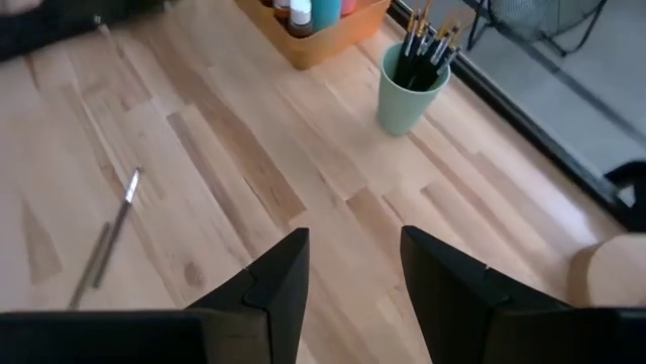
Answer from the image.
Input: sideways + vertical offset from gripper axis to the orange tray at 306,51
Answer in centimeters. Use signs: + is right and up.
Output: [-4.3, 6.8]
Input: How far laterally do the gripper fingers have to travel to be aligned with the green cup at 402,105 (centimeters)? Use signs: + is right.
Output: 7.9
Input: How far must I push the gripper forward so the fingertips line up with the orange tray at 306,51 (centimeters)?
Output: 40.9
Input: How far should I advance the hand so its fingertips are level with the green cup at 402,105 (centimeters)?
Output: 30.8
